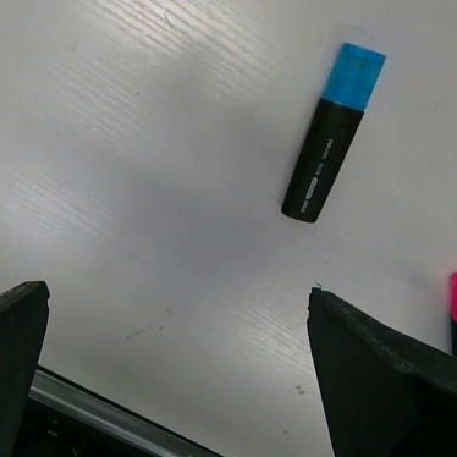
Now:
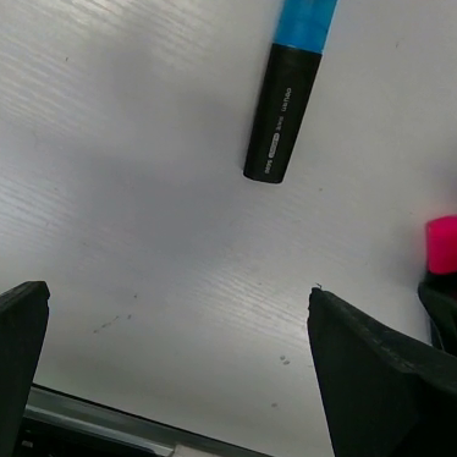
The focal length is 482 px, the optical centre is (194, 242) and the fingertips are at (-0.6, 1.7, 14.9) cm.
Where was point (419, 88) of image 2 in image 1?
[453, 150]
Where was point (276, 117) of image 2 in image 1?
[317, 163]
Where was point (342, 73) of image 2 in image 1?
[382, 130]
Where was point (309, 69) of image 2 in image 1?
[351, 123]
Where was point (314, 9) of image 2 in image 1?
[361, 72]
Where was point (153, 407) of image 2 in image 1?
[171, 417]
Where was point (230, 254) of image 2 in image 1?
[259, 283]
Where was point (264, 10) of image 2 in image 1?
[316, 68]
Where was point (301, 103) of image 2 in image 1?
[340, 153]
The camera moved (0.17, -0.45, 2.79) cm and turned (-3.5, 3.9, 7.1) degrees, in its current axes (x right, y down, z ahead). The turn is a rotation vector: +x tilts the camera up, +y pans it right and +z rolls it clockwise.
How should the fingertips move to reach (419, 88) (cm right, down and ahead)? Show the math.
Match in image 1: (453, 150)
Lens distortion: small
Without the rotation = (453, 150) rotated by (3.5, -3.9, -7.1) degrees = (401, 94)
Disparity in x = 401 − 419 = -18 px
Pixels from centre = 401 − 194 = 207 px
Depth = (focal length × move right − pixels from centre × move ahead) ÷ disparity = (482 × 0.17 − 207 × 2.79) ÷ (-18) = (81.94 − 577.53) ÷ (-18) = -495.59 ÷ (-18) = 27.5 cm
Right of the camera ≈ 13.1 cm
Down from the camera ≈ -8.9 cm
Offset = (right, down, depth) − fingertips = (13.1, -8.9, 27.5) − (-0.6, 1.7, 14.9) = (13.7, -10.6, 12.6) cm
If I closed now, would that point be between the fingertips? no
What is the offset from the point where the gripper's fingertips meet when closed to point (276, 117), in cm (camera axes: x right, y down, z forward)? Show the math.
Match in image 1: (317, 163)
Lens distortion: small
Without the rotation = (317, 163) rotated by (3.5, -3.9, -7.1) degrees = (272, 121)
Disparity in x = 272 − 276 = -4 px, too small to triangulate
Depth ≈ 25.9 cm
Right of the camera = (x − centre x) × depth ÷ focal length = (276 − 194) × 25.9 ÷ 482 = 4.4 cm
Down from the camera = (y − centre y) × depth ÷ focal length = (117 − 242) × 25.9 ÷ 482 = -6.7 cm
Offset = (right, down, depth) − fingertips = (4.4, -6.7, 25.9) − (-0.6, 1.7, 14.9) = (5.0, -8.4, 11.0) cm
If I closed now, would that point be between the fingertips? no
